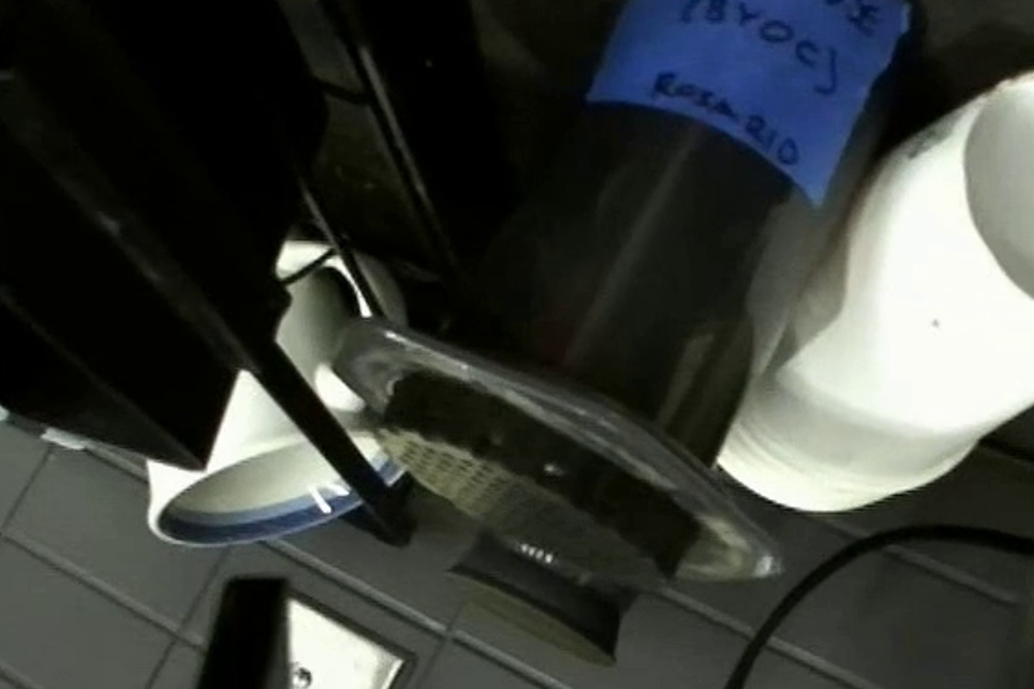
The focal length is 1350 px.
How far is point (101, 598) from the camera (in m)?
0.529
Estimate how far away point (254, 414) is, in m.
0.408
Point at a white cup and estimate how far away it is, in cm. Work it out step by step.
Location: (1029, 232)
Edge pixels: (871, 182), (1026, 407)
Size in pixels = sqrt((1026 - 871)^2 + (407 - 182)^2) = 273 px
Actual size: about 5.7 cm
Depth = focal length * actual size / size in pixels = 1350 * 5.7 / 273 = 28.2 cm
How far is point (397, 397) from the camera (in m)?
0.263
